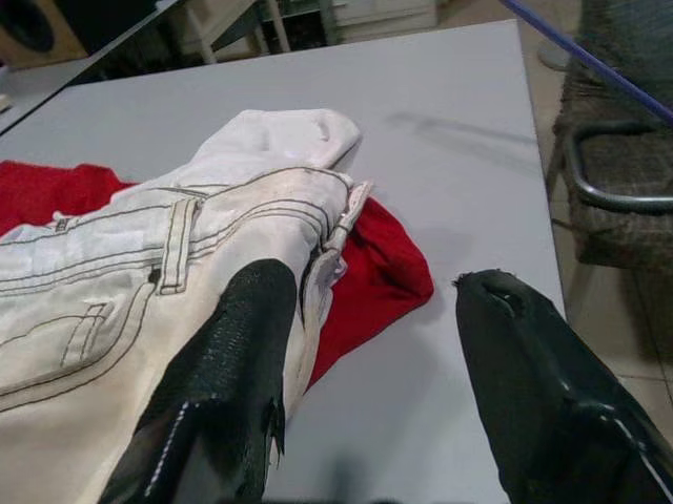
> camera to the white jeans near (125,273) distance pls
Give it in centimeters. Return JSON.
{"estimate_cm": 22.6}
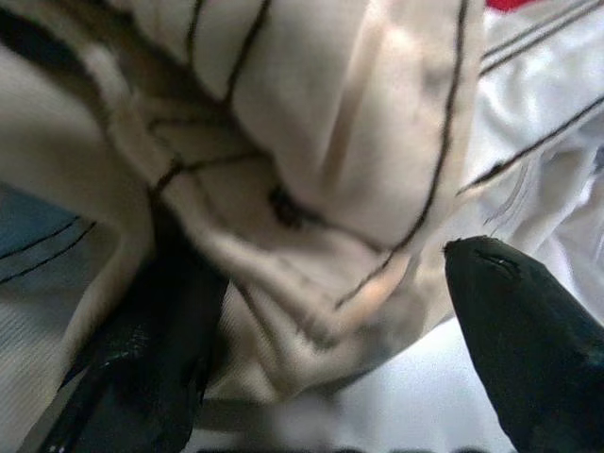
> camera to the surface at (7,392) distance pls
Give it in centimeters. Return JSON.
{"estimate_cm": 7.4}
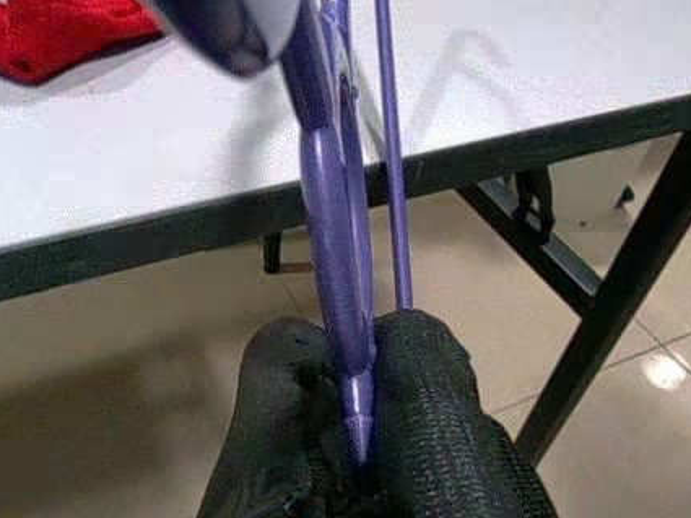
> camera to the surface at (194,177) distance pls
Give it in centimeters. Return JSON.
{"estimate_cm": 17.8}
